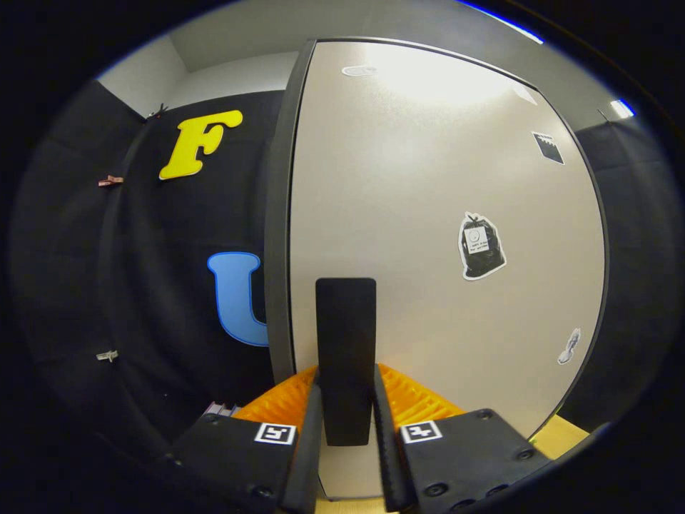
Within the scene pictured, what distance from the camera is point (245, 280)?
52.6 centimetres

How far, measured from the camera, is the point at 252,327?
1.696ft

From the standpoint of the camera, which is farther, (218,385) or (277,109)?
(277,109)

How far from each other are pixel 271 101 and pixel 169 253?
63.1 centimetres

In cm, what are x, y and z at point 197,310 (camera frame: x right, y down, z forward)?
(-37.7, 15.2, 50.7)

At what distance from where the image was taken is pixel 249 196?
0.546m

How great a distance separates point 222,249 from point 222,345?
28.1 centimetres

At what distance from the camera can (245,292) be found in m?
0.523

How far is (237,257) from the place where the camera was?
1.736 ft

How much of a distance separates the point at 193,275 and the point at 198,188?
10.59 inches

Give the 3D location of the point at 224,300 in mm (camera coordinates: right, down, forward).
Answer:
(-291, 118, 515)

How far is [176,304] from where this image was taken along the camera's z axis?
1.626 feet

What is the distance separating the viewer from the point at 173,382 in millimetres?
459

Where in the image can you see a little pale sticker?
(570,346)

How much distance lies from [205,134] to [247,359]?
76.2cm

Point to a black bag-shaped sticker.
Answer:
(481,246)

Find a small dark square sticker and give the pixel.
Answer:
(549, 147)

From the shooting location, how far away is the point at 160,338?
470mm
